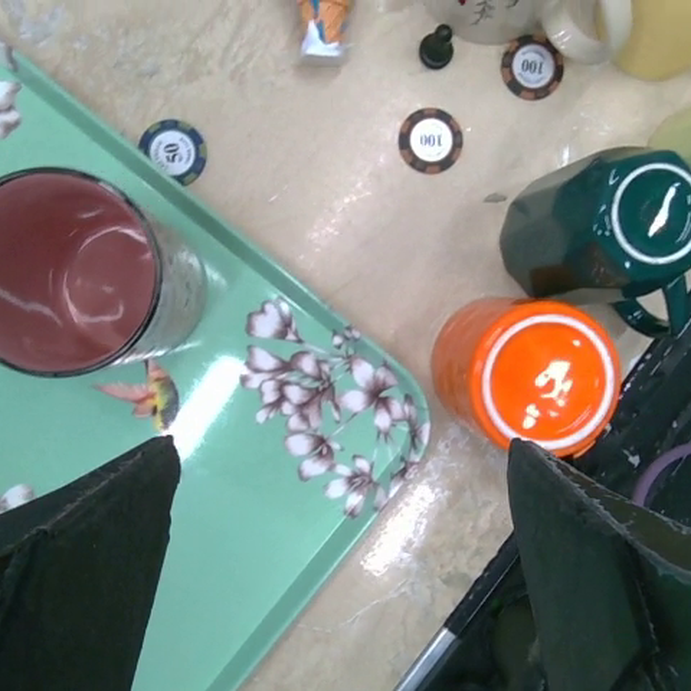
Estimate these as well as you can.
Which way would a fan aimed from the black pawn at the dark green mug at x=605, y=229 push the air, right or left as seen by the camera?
right

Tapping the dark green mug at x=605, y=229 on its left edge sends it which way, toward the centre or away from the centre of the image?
away from the centre

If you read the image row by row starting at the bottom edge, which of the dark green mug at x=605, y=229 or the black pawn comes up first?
the dark green mug

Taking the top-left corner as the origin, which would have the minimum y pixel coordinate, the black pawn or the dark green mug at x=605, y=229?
the black pawn

